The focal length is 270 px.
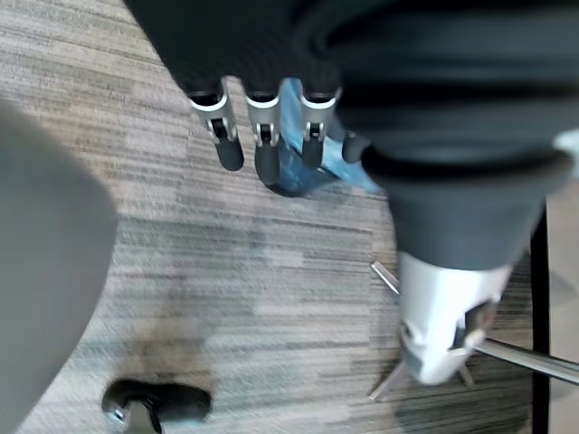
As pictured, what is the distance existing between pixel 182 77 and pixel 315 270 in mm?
583

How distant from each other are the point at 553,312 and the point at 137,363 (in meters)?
1.086

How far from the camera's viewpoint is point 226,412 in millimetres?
543

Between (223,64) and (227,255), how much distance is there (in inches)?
20.63

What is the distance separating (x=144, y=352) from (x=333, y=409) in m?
0.426

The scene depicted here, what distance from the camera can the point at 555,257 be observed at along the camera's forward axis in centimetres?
84.3

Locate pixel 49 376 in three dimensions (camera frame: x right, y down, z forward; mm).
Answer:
(-162, 99, 177)

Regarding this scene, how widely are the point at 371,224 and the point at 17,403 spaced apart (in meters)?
0.664

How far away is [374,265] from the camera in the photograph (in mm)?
686

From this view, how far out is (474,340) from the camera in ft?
0.214

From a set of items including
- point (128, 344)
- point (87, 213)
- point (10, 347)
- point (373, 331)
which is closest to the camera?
point (10, 347)

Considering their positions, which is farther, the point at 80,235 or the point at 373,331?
the point at 373,331

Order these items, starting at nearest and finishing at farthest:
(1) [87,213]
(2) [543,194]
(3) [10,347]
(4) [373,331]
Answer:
(2) [543,194]
(3) [10,347]
(1) [87,213]
(4) [373,331]

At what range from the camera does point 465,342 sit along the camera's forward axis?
0.217 feet

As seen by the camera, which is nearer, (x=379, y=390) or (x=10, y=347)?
(x=10, y=347)

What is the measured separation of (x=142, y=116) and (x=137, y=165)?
102 mm

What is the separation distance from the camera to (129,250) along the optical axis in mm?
508

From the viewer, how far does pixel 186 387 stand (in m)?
0.518

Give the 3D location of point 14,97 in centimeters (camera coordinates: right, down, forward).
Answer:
(-49.6, -22.4, 47.3)

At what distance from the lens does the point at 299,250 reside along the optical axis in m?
0.630

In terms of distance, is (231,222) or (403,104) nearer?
(403,104)

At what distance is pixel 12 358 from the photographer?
0.141 m

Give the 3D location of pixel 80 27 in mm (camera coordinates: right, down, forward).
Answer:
(-415, -377, 519)
